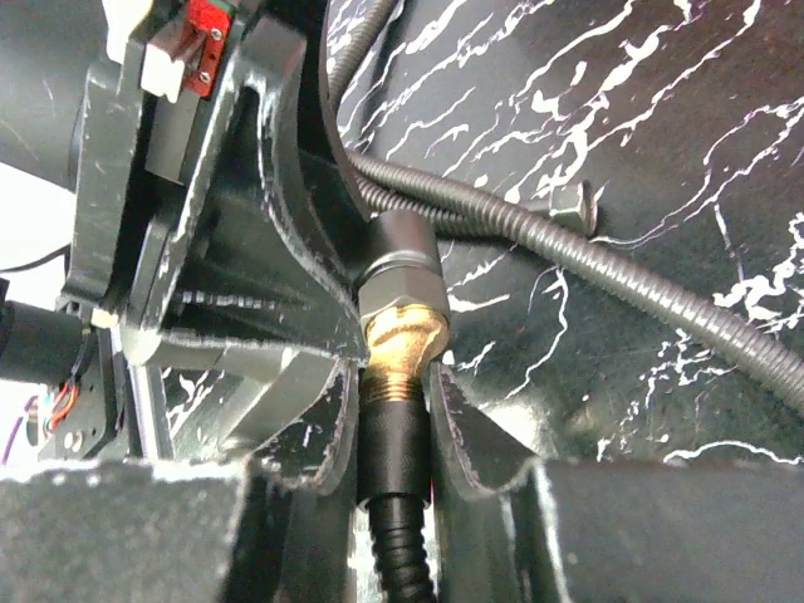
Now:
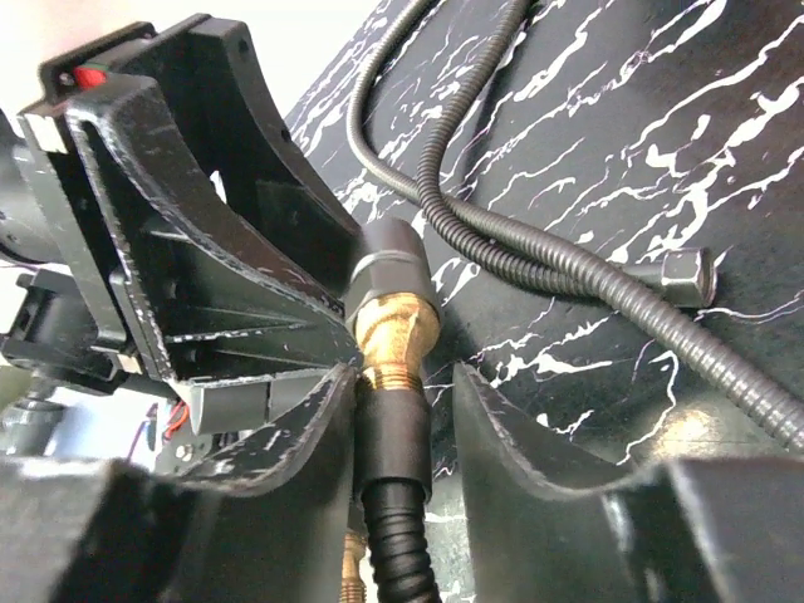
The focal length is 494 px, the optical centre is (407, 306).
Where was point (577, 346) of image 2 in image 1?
[477, 284]
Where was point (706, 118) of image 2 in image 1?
[583, 65]
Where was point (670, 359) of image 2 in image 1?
[560, 288]
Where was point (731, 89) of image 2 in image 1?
[603, 38]
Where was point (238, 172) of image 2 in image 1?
hidden
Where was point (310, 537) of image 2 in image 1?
on the gripper
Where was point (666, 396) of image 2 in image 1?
[558, 321]
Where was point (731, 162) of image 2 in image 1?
[606, 105]
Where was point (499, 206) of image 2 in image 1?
[397, 156]
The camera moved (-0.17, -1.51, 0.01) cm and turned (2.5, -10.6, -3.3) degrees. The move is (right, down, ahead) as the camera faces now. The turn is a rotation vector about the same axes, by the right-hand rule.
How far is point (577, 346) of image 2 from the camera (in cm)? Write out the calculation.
Same point in image 1: (477, 284)
Lens distortion: small
With the camera's turn undone = (477, 284) rotated by (-2.5, 10.6, 3.3) degrees = (574, 312)
Parallax in y = 312 - 346 = -34 px
Pixels from centre = 312 - 306 = 6 px
Depth = (focal length * move down - pixels from centre * move ahead) / parallax = (494 * (-1.51) - 6 * 0.01) / (-34) = (-745.94 - 0.06) / (-34) = -746 / (-34) = 21.9 cm
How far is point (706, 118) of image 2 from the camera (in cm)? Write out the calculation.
Same point in image 1: (583, 65)
Lens distortion: small
With the camera's turn undone = (583, 65) rotated by (-2.5, 10.6, 3.3) degrees = (704, 85)
Parallax in y = 85 - 118 = -33 px
Pixels from centre = 85 - 306 = -221 px
Depth = (focal length * move down - pixels from centre * move ahead) / parallax = (494 * (-1.51) - (-221) * 0.01) / (-33) = (-745.94 - (-2.21)) / (-33) = -743.73 / (-33) = 22.5 cm
